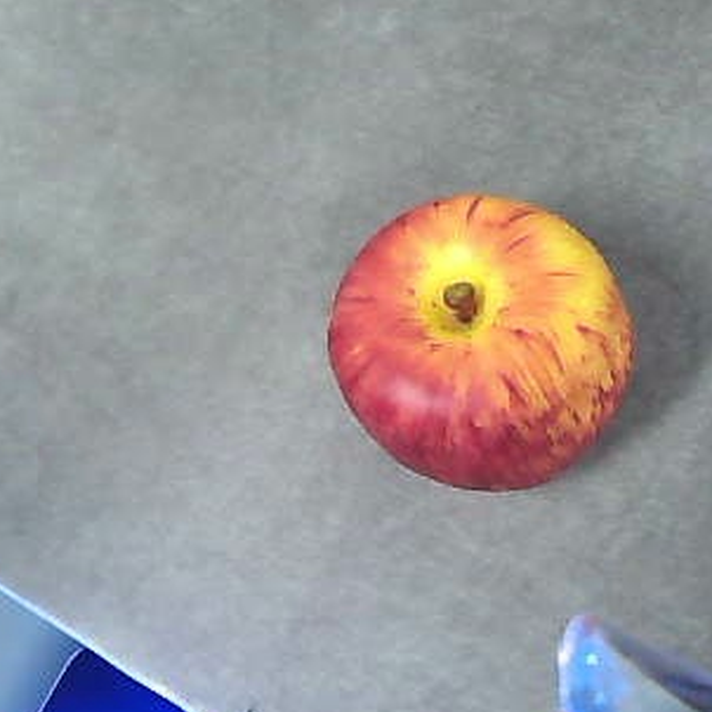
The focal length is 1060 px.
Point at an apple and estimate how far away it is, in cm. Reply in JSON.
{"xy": [479, 317], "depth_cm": 25.1}
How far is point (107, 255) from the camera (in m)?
0.37
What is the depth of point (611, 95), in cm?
31.2
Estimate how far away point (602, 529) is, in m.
0.29
